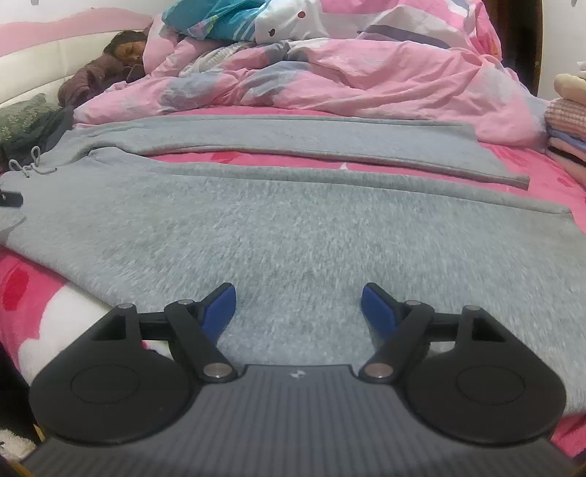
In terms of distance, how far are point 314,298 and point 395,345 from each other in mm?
86

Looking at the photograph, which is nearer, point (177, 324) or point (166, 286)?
point (177, 324)

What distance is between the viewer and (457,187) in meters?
0.243

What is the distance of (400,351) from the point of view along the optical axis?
0.213ft

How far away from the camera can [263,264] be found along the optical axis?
0.568 ft

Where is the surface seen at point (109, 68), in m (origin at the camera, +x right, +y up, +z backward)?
(-0.752, 0.646, -0.746)

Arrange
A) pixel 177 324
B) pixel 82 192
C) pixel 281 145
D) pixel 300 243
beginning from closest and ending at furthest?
pixel 177 324 → pixel 300 243 → pixel 82 192 → pixel 281 145

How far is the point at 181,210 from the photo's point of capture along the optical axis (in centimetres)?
22.0

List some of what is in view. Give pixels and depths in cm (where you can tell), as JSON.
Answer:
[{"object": "rumpled pink duvet", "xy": [348, 73], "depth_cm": 53.6}, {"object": "grey fleece sweatpants", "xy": [293, 235], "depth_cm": 19.6}, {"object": "pink floral bedsheet", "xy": [33, 305]}]

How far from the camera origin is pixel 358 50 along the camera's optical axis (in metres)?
0.537

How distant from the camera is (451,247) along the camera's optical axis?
18.1 cm

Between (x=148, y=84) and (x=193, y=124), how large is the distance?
0.309 metres

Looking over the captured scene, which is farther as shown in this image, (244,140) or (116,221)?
(244,140)

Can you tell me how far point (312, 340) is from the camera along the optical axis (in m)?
0.129

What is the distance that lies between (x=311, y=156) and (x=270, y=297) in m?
0.227

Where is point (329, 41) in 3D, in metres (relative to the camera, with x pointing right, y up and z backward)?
(0.075, 0.470, -0.558)

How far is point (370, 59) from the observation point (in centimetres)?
52.6

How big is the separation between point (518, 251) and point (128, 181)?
1.310 feet
